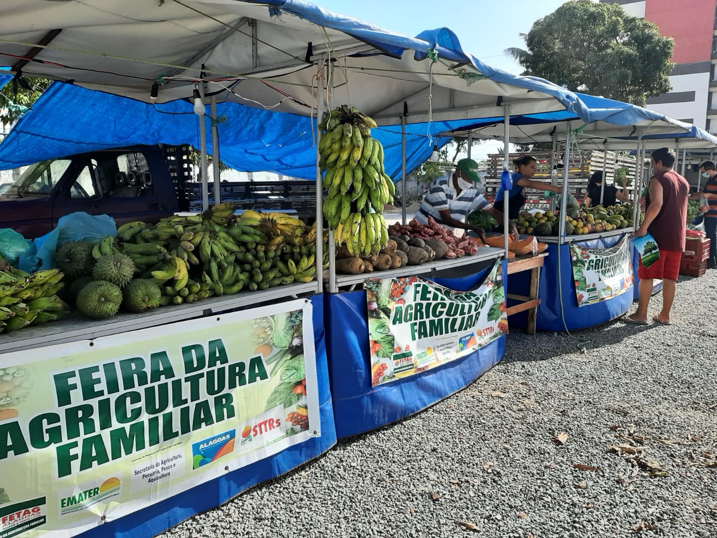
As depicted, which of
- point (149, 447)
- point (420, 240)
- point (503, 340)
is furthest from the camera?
point (503, 340)

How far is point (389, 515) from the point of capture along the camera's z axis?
2977 millimetres

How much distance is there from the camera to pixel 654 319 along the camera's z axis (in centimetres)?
716

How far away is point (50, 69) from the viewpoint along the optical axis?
446 centimetres

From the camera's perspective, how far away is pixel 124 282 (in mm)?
2779

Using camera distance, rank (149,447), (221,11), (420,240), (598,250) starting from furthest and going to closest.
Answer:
(598,250)
(420,240)
(221,11)
(149,447)

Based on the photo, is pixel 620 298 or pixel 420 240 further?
pixel 620 298

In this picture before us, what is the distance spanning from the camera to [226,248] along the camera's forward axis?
3398 millimetres

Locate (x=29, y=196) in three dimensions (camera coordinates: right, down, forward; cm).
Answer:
(-419, -92, 622)

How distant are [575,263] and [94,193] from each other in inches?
252

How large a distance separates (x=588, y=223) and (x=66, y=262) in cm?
684

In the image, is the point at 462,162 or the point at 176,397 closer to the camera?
the point at 176,397

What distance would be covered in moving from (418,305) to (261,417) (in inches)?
66.4

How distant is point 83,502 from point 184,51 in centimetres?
346

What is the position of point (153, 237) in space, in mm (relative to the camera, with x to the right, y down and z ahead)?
(-1405, -213, 3344)

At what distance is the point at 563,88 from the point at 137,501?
524 centimetres

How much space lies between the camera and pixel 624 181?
12.2 m

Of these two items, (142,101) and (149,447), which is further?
(142,101)

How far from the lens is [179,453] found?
110 inches

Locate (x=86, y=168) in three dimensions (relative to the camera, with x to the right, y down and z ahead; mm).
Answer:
(-3612, -1335, 6473)

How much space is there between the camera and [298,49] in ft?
11.1

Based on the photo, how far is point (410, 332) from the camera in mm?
4125

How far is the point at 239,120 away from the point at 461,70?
4.56m
